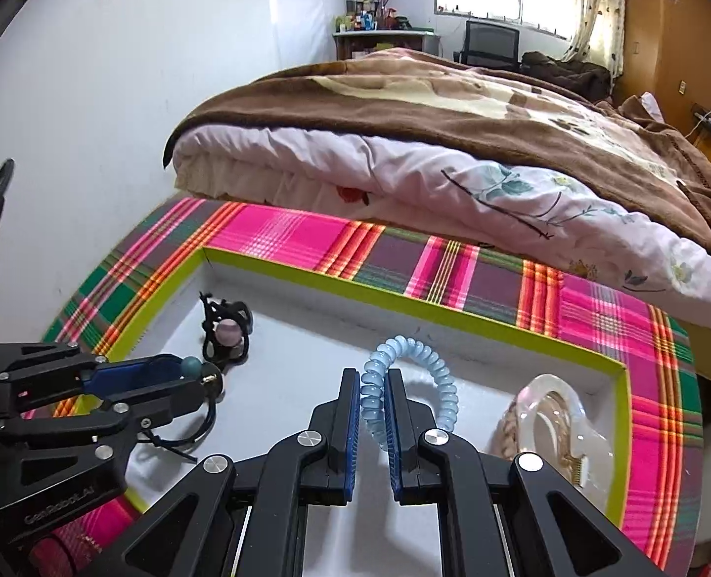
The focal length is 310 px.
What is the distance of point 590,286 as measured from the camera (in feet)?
0.619

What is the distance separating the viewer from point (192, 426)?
0.141 meters

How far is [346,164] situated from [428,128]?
17.8 centimetres

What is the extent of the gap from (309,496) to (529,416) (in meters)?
0.093

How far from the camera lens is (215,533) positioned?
42 millimetres

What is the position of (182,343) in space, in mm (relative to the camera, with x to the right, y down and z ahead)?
(-119, 36, 181)

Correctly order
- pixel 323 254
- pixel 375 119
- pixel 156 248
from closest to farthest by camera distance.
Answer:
pixel 323 254 → pixel 156 248 → pixel 375 119

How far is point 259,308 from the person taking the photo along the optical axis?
193 mm

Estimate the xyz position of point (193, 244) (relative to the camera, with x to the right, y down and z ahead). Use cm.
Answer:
(-15.2, -4.2, 25.5)

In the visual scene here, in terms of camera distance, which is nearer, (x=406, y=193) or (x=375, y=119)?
(x=406, y=193)

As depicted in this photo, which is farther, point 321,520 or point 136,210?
point 136,210

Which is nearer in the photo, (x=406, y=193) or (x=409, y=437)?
(x=409, y=437)

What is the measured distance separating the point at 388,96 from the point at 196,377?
2.596ft

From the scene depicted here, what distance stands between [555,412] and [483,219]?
0.369 metres

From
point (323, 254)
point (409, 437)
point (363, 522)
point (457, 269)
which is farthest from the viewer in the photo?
point (323, 254)

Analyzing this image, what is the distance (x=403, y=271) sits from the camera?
8.29 inches

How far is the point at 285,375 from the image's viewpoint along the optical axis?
162mm

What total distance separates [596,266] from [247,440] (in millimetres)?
500

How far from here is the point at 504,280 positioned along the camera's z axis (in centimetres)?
19.8

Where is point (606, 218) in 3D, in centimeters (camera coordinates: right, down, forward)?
(37.9, -11.3, 33.7)

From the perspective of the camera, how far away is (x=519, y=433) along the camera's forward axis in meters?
0.099

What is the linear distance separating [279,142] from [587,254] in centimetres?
57.1

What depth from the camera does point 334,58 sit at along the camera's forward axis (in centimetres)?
191.8
